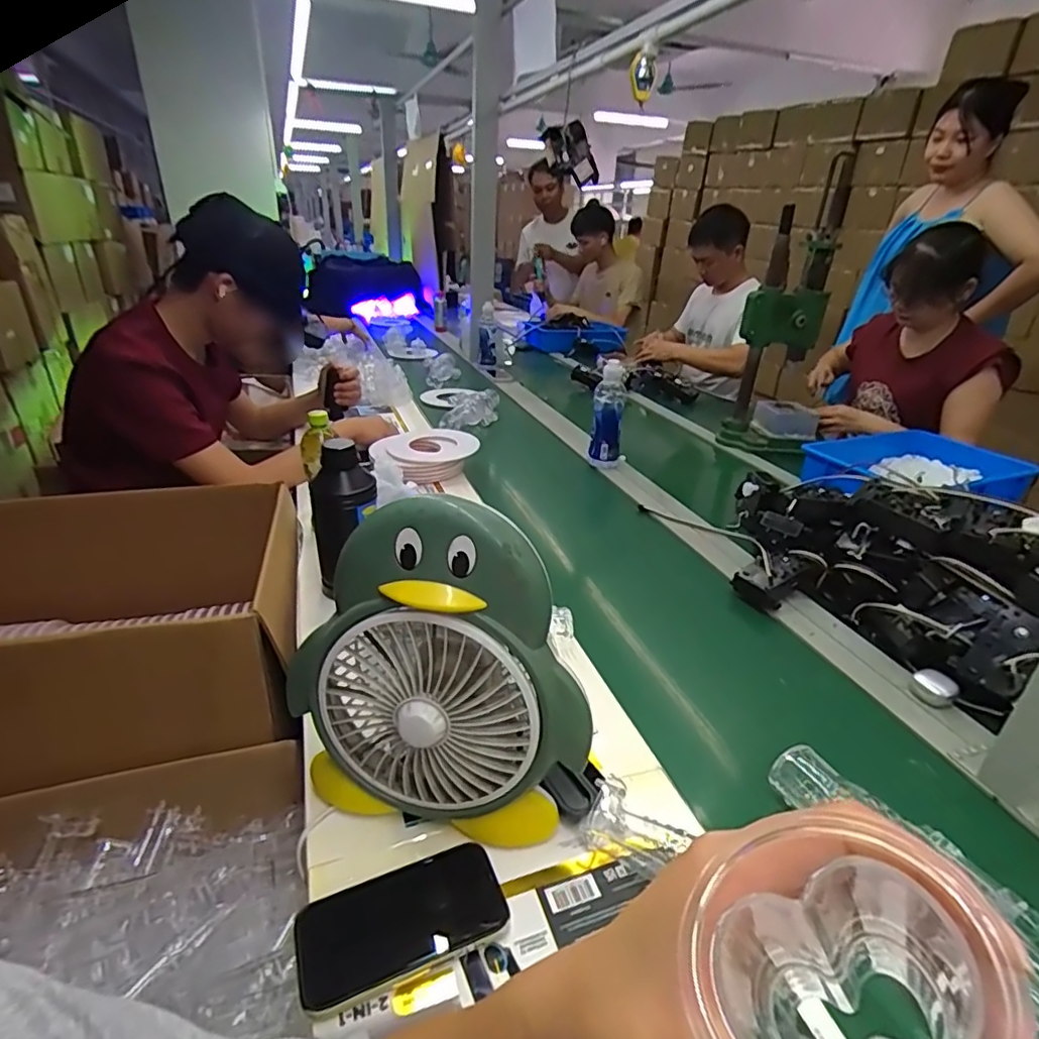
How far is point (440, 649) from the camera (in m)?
0.44
